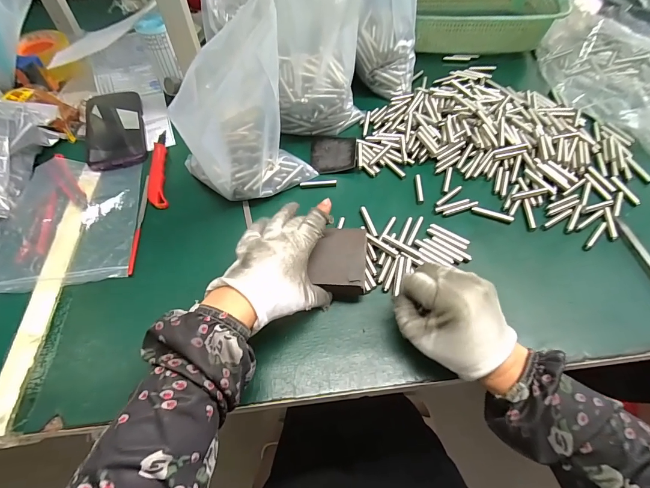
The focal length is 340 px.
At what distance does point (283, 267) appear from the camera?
30.7 cm

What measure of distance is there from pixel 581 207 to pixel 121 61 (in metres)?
0.75

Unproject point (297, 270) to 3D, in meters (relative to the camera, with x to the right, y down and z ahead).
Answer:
(-0.025, 0.024, 0.318)

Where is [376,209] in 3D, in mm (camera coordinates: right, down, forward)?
(67, -44, 444)

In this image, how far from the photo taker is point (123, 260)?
404 mm

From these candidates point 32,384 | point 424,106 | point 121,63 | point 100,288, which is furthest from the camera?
point 121,63

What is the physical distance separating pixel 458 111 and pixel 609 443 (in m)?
0.44

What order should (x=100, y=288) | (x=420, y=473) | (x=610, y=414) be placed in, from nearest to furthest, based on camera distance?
(x=610, y=414) → (x=100, y=288) → (x=420, y=473)

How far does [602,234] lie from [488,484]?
83.7 cm

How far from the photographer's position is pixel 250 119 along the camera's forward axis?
358 mm

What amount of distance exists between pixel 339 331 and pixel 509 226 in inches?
9.87

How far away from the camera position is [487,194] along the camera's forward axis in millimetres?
455

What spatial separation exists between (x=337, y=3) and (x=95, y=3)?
0.92 metres

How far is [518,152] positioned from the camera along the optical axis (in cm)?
48.4

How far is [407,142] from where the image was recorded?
0.50 meters

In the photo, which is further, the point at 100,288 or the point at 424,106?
the point at 424,106

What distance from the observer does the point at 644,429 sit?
24.9 cm

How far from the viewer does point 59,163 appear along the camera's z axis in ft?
1.60

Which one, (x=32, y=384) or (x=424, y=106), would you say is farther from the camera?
(x=424, y=106)

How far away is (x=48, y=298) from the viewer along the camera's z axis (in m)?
0.38

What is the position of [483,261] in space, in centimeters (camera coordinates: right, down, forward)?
(18.2, 2.0, 39.5)

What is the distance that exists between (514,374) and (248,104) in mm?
341

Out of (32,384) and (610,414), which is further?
(32,384)
